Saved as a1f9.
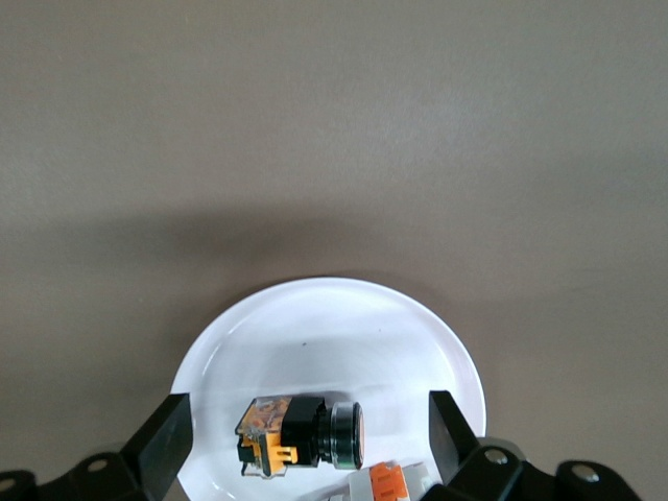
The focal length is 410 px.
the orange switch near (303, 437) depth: 21.3 cm.
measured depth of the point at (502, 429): 25.9 cm.
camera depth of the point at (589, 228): 23.8 cm.
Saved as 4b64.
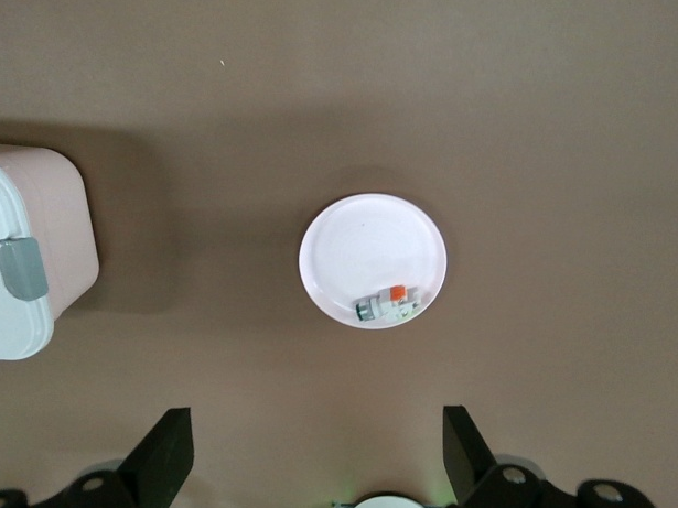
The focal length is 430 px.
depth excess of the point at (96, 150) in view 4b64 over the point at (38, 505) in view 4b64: 42.9 cm.
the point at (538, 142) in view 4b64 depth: 48.0 cm.
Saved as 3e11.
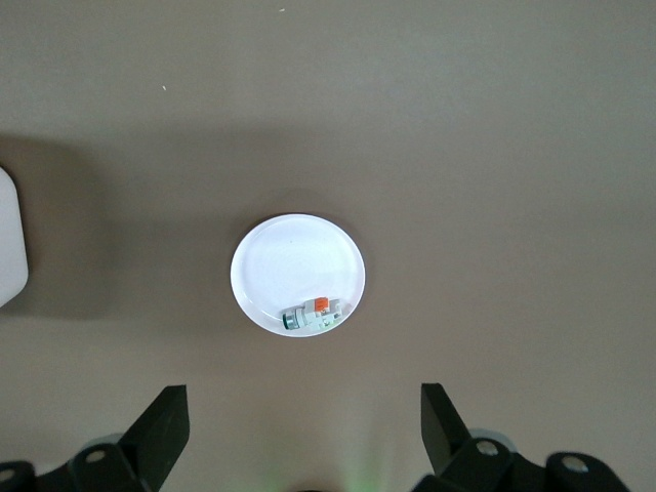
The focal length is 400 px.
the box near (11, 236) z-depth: 49.6 cm.
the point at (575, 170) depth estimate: 52.3 cm.
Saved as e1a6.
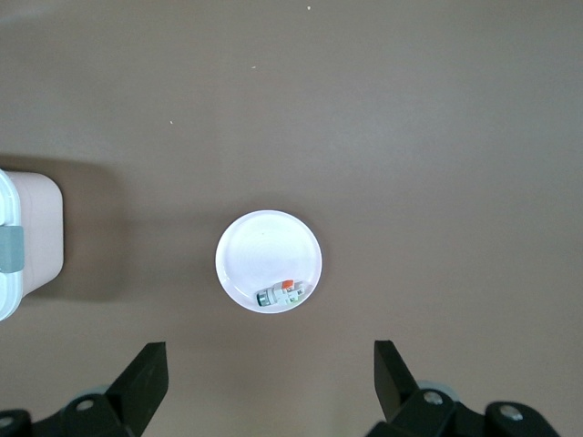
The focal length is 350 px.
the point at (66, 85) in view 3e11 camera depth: 47.6 cm.
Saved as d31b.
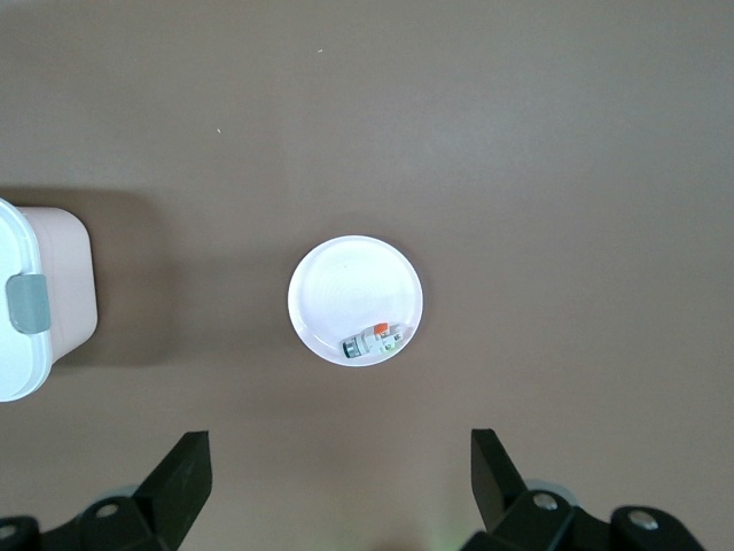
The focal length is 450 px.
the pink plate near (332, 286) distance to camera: 61.9 cm.
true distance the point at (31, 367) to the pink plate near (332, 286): 36.1 cm.
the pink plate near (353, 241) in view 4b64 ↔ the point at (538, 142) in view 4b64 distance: 24.4 cm.
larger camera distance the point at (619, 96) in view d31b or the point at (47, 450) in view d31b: The point at (47, 450) in view d31b.
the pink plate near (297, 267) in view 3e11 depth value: 55.6 cm.
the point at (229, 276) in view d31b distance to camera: 62.6 cm.
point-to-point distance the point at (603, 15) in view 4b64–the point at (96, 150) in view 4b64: 59.3 cm.
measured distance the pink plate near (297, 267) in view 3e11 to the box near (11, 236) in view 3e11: 36.4 cm.
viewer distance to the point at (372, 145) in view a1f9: 22.6 cm.
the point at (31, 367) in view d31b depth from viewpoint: 49.1 cm.
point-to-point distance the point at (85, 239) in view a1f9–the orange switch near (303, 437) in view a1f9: 16.6 cm.
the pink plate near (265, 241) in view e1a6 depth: 62.1 cm.
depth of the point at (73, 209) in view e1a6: 62.7 cm.
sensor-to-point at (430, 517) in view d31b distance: 69.0 cm.
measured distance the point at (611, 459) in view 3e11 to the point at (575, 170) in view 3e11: 53.6 cm.
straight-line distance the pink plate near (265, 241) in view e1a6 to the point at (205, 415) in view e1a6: 36.6 cm.
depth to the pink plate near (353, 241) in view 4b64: 54.2 cm.
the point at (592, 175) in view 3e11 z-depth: 52.6 cm.
